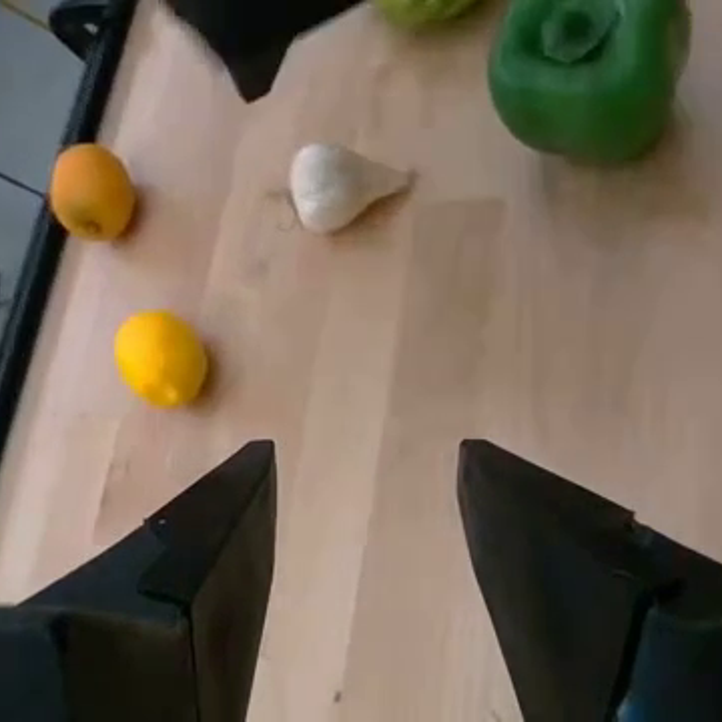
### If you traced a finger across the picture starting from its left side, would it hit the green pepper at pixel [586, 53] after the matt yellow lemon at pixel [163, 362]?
yes

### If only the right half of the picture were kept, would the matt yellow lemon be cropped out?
yes

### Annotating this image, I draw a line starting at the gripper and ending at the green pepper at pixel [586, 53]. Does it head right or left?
right

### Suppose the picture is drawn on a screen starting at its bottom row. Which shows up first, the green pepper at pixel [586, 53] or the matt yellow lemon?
the matt yellow lemon

